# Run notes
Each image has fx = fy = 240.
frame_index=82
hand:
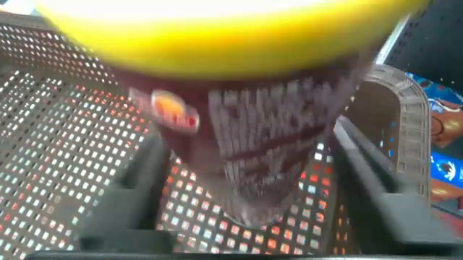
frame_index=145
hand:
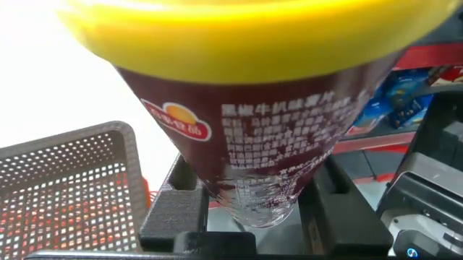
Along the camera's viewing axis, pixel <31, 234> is 357 millimeters out.
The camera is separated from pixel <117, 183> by 405 millimeters.
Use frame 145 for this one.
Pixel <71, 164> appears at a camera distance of 393 millimeters.
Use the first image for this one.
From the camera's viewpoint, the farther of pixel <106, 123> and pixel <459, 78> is pixel <459, 78>.
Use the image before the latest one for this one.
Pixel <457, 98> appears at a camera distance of 425 millimeters.
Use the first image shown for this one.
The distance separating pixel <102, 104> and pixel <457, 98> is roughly 587 millimeters.
